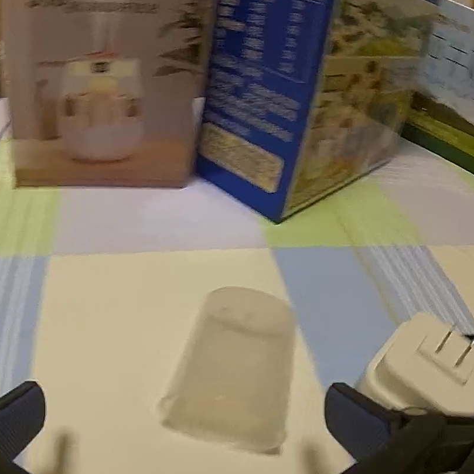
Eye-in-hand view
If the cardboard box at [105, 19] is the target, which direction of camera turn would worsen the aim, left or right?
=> right
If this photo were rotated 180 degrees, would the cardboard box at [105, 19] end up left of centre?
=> no
